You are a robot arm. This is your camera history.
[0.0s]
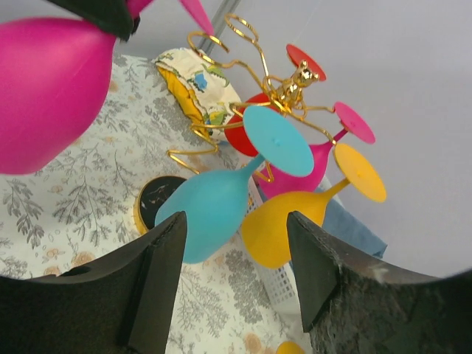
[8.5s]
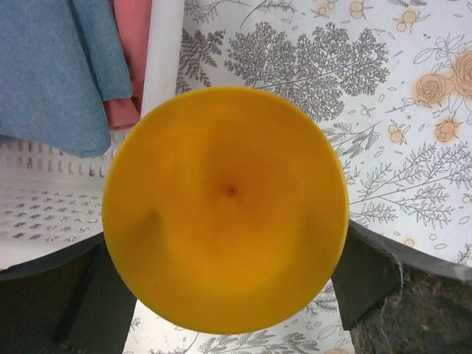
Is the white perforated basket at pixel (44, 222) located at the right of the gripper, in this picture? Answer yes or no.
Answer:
no
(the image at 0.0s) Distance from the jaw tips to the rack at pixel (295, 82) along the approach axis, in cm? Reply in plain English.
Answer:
About 20.6 cm, forward only.
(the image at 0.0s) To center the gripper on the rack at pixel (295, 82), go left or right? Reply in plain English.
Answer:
From what I can see, right.
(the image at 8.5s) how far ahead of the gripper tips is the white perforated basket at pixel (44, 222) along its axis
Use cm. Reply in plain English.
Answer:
2.0 cm in the pointing direction.
